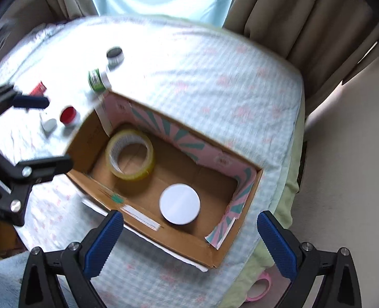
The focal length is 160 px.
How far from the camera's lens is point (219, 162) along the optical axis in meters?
0.295

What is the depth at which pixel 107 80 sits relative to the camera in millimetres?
354

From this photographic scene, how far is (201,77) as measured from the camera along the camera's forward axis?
404mm

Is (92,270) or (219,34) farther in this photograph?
(219,34)

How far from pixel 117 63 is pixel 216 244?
536 millimetres

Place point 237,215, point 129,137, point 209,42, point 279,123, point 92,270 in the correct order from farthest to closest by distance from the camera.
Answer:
point 209,42, point 279,123, point 129,137, point 237,215, point 92,270

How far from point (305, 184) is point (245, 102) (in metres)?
0.378

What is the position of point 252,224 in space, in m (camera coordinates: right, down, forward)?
(0.131, 0.145, 0.294)

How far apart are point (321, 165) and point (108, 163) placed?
631 mm

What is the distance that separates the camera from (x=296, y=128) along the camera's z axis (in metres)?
0.379

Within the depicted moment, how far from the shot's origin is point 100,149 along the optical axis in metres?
0.313

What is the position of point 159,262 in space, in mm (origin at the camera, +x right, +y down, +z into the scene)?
(-58, 210, 260)

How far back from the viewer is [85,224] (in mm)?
268

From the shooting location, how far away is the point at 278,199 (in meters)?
0.315

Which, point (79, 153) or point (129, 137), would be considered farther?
point (129, 137)

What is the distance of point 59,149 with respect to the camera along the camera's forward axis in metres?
0.315

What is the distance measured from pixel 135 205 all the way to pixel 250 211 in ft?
0.764
